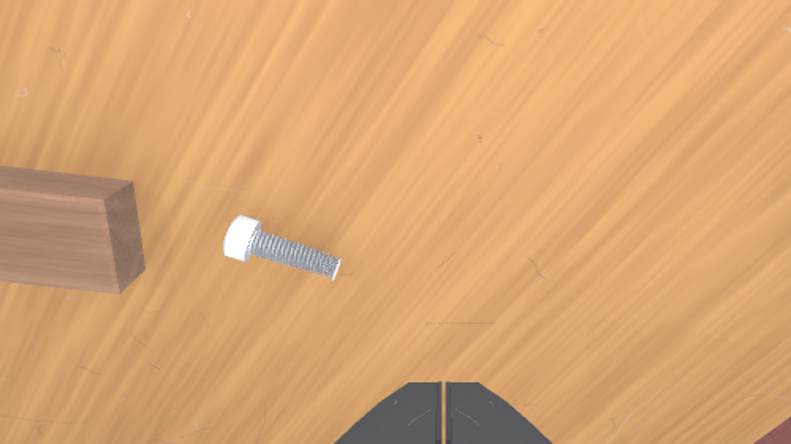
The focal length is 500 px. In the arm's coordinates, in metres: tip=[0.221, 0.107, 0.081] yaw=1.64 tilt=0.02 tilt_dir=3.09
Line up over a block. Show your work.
Block: pixel (38, 226)
Going straight down, the gripper lands at: (443, 219)
Gap right in the picture ≈ -0.135 m
Gap up in the picture ≈ 0.005 m
Picture right, in the arm's axes = (cos(yaw), sin(yaw)) = (cos(1.64), sin(1.64)) = (-0.069, 0.998)
Picture up, in the arm's axes = (-sin(yaw), cos(yaw)) = (-0.998, -0.069)
Move = gap right * picture right + gap up * picture up = -0.135 * (-0.069, 0.998) + 0.005 * (-0.998, -0.069) = (0.004, -0.135) m
New position = tip + move = (0.221, 0.107) + (0.004, -0.135) = (0.225, -0.028) m
Length of the move = sqrt(0.004^2 + (-0.135)^2) = 0.135 m
Lined up before the move (within 0.02 m)? 0.135 >= 0.02, so no
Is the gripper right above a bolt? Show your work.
Bolt: pixel (274, 248)
Going straight down, the gripper lands at: (443, 219)
Gap right in the picture ≈ -0.061 m
Gap up in the picture ≈ -0.007 m
Picture right, in the arm's axes = (cos(yaw), sin(yaw)) = (cos(1.64), sin(1.64)) = (-0.069, 0.998)
Picture up, in the arm's axes = (-sin(yaw), cos(yaw)) = (-0.998, -0.069)
Move = gap right * picture right + gap up * picture up = -0.061 * (-0.069, 0.998) + (-0.007) * (-0.998, -0.069) = (0.011, -0.060) m
New position = tip + move = (0.221, 0.107) + (0.011, -0.060) = (0.232, 0.047) m
Length of the move = sqrt(0.011^2 + (-0.060)^2) = 0.061 m
Lined up (within 0.02 m)? 0.061 >= 0.02, so no
